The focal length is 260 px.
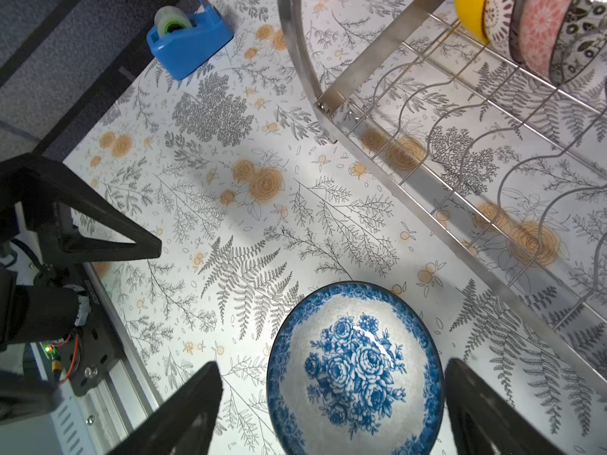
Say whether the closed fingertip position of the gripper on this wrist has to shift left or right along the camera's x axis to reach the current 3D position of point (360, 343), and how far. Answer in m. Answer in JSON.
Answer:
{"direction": "right", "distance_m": 0.040}

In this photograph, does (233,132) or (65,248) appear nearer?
(65,248)

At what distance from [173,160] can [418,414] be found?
415 millimetres

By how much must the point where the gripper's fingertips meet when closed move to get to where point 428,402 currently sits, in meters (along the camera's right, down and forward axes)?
(0.072, 0.057, 0.066)

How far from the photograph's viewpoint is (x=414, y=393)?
0.18 metres

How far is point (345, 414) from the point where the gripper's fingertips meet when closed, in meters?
0.13

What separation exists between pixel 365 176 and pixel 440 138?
90 mm

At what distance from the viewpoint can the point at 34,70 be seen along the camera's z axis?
453 mm

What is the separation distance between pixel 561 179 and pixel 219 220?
0.37m

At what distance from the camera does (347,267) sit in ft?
0.88

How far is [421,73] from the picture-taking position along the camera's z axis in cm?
29.5

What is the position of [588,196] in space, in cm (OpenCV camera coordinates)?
(25.9, -2.6, 20.3)

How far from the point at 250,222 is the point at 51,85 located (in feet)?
1.43

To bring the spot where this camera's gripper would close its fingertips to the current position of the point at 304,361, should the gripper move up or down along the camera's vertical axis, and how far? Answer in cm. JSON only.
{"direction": "down", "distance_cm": 5.2}

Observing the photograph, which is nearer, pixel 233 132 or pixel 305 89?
pixel 305 89

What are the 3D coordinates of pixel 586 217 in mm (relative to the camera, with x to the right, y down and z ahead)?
(253, -9, 200)

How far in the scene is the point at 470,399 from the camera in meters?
0.07

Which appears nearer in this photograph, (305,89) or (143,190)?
(305,89)

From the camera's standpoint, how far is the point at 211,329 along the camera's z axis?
0.30 m

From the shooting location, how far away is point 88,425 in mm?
330

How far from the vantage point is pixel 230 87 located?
40.2 centimetres

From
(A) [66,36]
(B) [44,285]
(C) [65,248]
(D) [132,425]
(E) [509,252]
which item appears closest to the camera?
(C) [65,248]

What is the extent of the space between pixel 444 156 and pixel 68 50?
0.60 m

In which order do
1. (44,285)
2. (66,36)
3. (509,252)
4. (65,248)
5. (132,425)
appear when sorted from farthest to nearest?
1. (66,36)
2. (44,285)
3. (132,425)
4. (509,252)
5. (65,248)

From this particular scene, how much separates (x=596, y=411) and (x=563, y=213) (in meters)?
0.15

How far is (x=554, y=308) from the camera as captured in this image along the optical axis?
0.634ft

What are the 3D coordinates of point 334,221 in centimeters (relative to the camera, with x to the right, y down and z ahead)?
(3.6, -0.6, 28.6)
